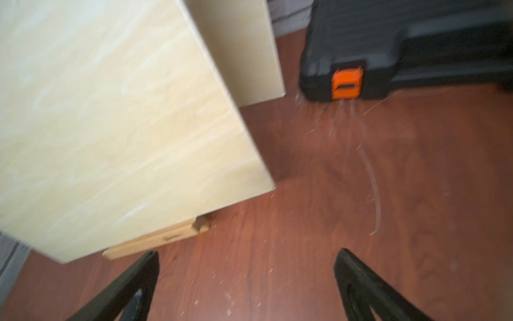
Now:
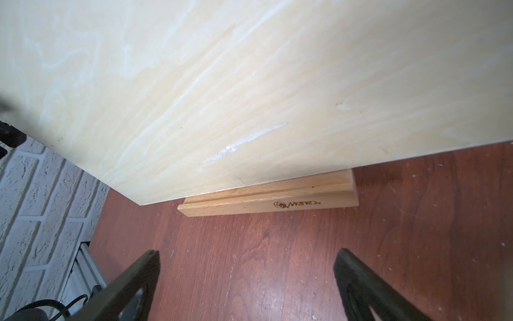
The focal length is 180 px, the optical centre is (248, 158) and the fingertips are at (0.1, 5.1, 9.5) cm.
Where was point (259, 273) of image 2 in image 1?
[169, 285]
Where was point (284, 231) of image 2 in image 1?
[185, 253]
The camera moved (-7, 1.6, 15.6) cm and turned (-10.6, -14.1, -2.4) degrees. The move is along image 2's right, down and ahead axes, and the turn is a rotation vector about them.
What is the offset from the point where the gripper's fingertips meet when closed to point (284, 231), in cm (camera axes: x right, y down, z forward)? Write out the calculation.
Same point in image 1: (185, 253)
Lens distortion: small
Without the rotation = (185, 253) rotated by (10.6, 14.1, 2.4) degrees = (232, 209)
Parallax in x = 232 - 284 = -52 px
Pixels from centre = 232 - 248 = -16 px
Depth = (focal length * move right - pixels from centre * move ahead) / parallax = (180 * (-7) - (-16) * 15.6) / (-52) = (-1260 - (-249.6)) / (-52) = -1010.4 / (-52) = 19.4 cm
Right of the camera ≈ 3.9 cm
Down from the camera ≈ 7.4 cm
Offset = (right, down, depth) - fingertips = (3.9, 7.4, 19.4) - (0.1, 5.1, 9.5) = (3.8, 2.3, 9.9) cm
Between the fingers? no
